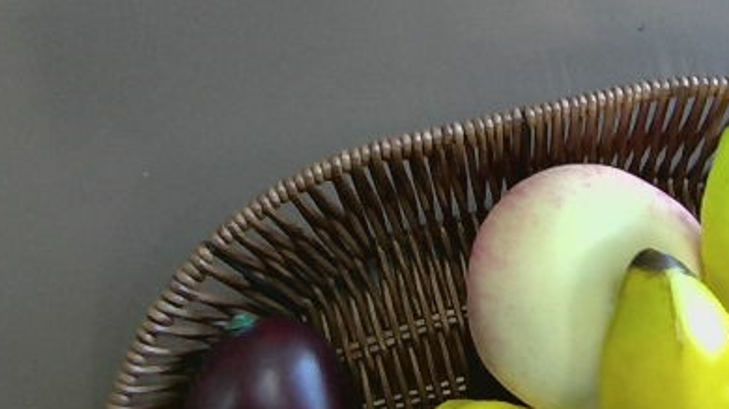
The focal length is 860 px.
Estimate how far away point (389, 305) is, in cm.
31.0
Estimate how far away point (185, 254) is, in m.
0.315
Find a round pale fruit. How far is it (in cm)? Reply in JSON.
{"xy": [565, 232], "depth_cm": 25.3}
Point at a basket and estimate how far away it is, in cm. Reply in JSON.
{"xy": [354, 247], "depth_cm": 30.3}
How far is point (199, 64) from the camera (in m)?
0.322
